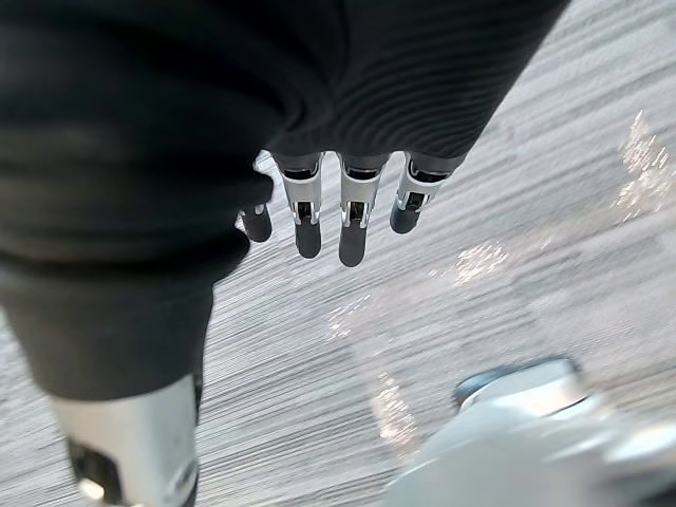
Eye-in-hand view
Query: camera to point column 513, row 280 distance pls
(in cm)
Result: about 47.8 centimetres
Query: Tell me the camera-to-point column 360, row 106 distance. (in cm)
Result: about 6.5 centimetres
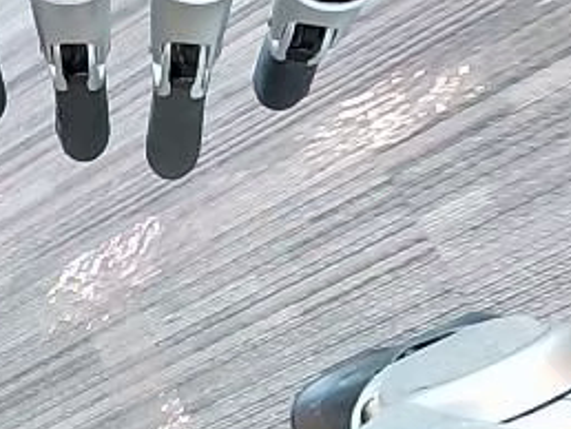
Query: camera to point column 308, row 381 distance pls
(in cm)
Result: about 55.4 centimetres
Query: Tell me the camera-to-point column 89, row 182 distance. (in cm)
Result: about 59.5 centimetres
